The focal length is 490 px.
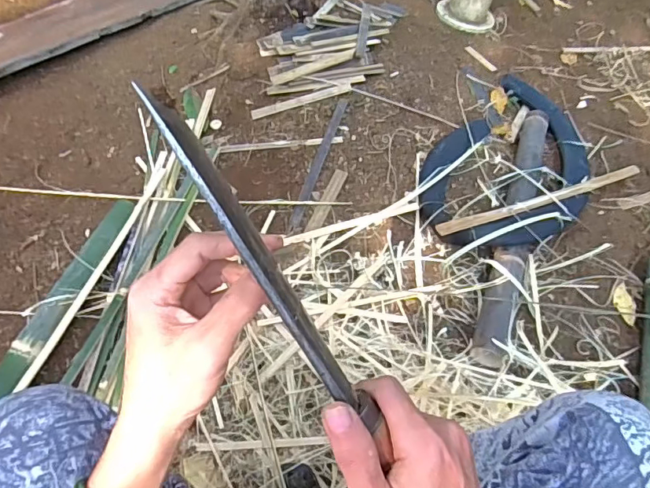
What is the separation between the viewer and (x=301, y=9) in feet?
4.22

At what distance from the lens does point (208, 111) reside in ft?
3.90

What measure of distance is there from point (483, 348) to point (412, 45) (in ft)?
3.11

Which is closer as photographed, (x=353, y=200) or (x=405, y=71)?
(x=353, y=200)

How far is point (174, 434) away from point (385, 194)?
87.6 centimetres

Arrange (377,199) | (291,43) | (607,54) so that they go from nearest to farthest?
(377,199)
(291,43)
(607,54)

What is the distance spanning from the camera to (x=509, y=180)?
1126 mm

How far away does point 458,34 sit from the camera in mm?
1552

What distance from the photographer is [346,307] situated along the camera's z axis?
36.98 inches

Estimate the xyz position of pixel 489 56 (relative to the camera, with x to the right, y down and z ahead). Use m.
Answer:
(0.512, -0.585, 1.498)

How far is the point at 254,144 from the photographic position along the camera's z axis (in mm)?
1142

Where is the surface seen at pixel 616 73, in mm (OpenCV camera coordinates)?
(927, -545, 1531)

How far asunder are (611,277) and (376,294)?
0.52 metres

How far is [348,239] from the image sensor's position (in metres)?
1.03

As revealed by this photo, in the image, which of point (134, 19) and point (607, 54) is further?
point (607, 54)

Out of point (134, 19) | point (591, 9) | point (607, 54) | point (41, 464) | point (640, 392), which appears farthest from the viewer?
point (591, 9)

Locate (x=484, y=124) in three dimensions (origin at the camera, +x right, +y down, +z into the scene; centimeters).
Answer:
(43.2, -32.6, 131.2)

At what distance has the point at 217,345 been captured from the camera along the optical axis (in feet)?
0.91

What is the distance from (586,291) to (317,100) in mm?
739

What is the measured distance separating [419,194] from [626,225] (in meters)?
0.51

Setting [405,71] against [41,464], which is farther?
[405,71]

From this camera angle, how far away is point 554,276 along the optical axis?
3.330ft

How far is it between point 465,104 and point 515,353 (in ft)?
2.41
